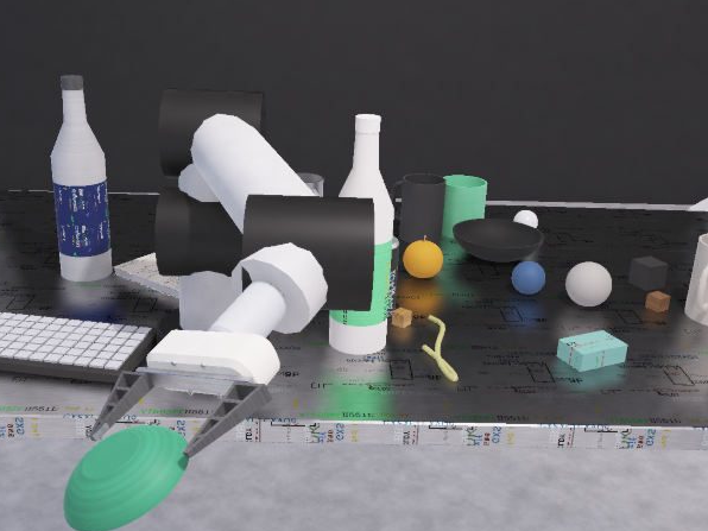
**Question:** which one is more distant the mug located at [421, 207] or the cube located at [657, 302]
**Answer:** The mug is the more distant one.

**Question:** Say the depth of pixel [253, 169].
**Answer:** About 0.86 meters from the camera.

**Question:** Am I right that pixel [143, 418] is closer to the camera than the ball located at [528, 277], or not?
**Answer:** Yes

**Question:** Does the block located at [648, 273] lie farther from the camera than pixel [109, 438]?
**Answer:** Yes

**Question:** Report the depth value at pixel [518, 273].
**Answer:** It's roughly 1.27 meters from the lens.

